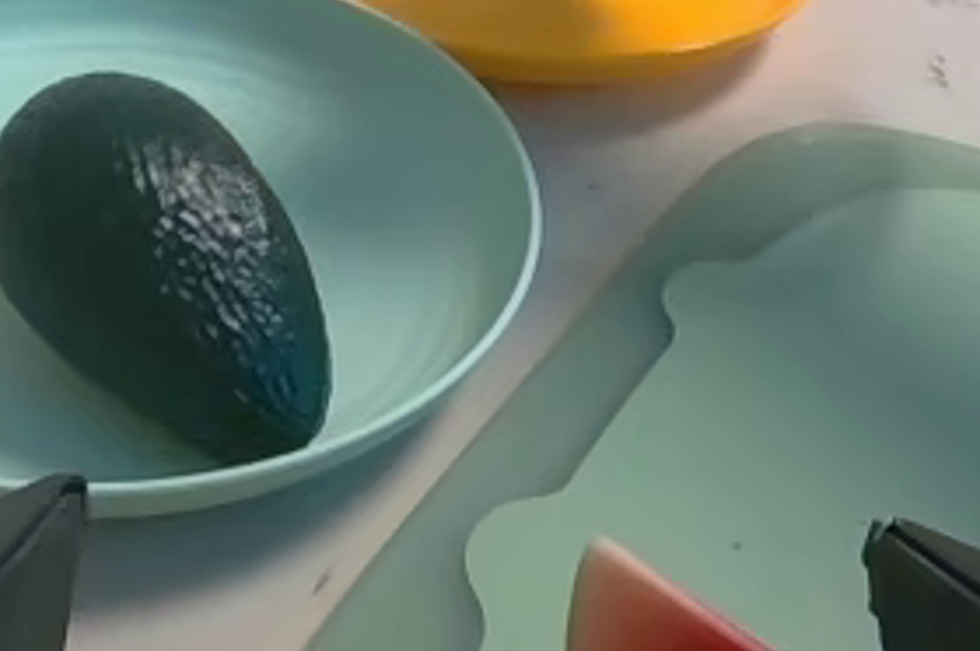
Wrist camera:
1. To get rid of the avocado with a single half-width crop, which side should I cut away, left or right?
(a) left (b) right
(a) left
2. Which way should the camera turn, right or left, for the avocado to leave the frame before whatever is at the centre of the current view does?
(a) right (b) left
(a) right
